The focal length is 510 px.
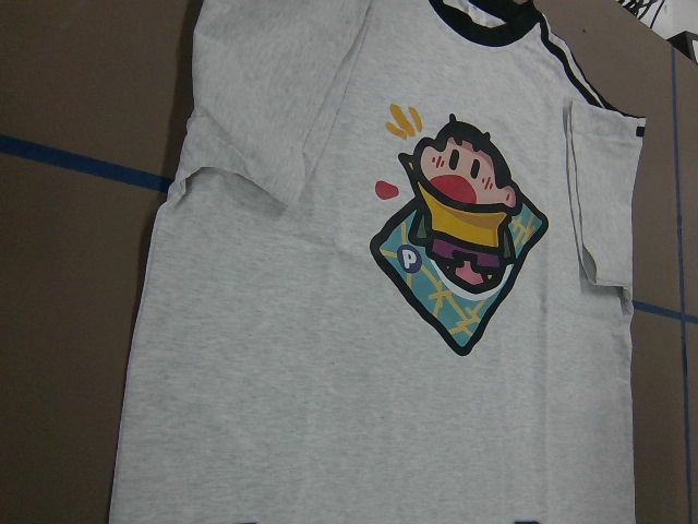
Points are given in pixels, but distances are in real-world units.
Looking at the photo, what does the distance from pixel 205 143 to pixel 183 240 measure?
0.07 metres

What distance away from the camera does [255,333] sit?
344 mm

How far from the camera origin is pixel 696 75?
77.1cm

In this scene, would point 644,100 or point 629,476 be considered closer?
point 629,476

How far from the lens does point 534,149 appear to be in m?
0.53

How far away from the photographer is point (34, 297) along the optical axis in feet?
0.92

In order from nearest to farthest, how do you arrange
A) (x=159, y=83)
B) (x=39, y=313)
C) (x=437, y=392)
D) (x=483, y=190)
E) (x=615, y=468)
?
(x=39, y=313) < (x=159, y=83) < (x=437, y=392) < (x=483, y=190) < (x=615, y=468)

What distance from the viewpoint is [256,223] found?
0.35 metres

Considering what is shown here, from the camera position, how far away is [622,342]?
571mm

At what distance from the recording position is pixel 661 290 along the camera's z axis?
0.63 metres

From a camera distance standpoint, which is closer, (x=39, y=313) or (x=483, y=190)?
(x=39, y=313)

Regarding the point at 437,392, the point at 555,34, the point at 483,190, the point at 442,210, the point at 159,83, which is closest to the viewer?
the point at 159,83

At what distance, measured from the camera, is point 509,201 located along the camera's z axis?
1.645 feet

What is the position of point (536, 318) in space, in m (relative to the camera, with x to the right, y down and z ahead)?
(0.183, 0.052, 0.499)

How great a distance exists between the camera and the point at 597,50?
2.053 feet

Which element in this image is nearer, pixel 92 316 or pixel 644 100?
pixel 92 316

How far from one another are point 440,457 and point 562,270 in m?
0.24

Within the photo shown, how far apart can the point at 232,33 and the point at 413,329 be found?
26.3 cm

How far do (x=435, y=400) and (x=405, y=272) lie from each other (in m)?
0.11

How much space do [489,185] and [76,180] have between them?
1.153ft

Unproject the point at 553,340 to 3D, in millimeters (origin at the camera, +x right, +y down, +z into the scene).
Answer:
(204, 75, 509)

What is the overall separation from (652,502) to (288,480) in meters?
0.46

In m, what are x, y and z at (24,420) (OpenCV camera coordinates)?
(-0.173, 0.083, 0.269)
